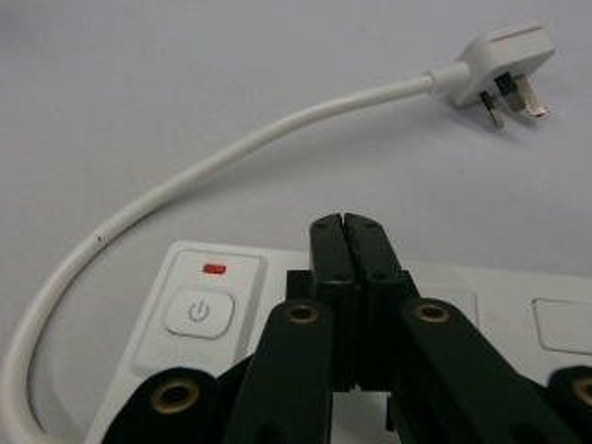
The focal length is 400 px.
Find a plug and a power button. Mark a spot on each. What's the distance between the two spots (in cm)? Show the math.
Plug: at (509, 50), depth ≈ 16.2 cm
Power button: at (198, 317), depth ≈ 10.6 cm
Difference in the image plane ≈ 14.5 cm
Depth difference = 16.2 - 10.6 = 5.6 cm
Total distance = sqrt(difference in the image plane^2 + depth difference^2) = sqrt(14.5^2 + 5.6^2) = 15.5 cm
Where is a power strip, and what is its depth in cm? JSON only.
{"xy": [557, 320], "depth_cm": 10.0}
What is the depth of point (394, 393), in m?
0.075
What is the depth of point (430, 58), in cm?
21.9
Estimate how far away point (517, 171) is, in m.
0.165
